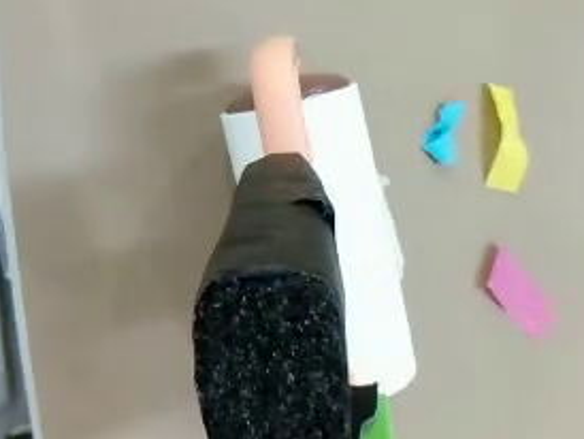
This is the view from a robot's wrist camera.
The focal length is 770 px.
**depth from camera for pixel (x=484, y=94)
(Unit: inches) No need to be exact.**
13 in, roughly.

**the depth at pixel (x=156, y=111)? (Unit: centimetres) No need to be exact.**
Maybe 25 cm.

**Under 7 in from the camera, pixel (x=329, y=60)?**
No.

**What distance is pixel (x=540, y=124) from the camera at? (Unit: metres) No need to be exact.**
Roughly 0.35 m from the viewpoint.

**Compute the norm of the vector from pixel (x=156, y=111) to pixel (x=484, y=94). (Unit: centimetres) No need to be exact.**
roughly 15 cm

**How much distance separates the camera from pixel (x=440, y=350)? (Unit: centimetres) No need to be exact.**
32 cm or so.

